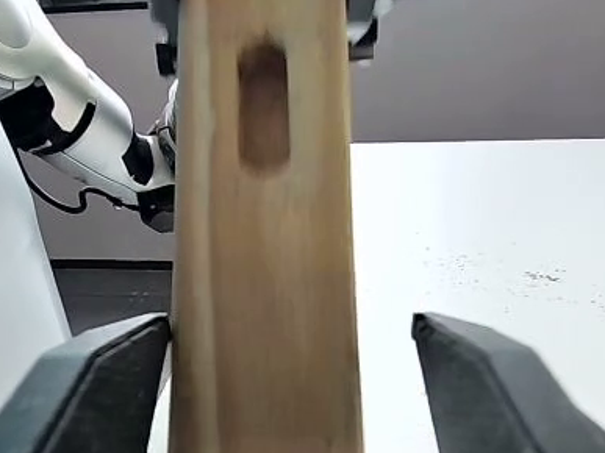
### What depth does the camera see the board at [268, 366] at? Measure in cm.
Around 9.0 cm.

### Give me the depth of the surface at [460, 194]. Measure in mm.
700 mm.

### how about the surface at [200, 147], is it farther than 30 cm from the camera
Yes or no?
No.

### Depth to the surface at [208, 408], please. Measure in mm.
Its depth is about 88 mm.

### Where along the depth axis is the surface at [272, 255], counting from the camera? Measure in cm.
The surface at [272, 255] sits about 9.7 cm away.

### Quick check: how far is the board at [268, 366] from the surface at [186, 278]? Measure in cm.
My estimate is 2.5 cm.

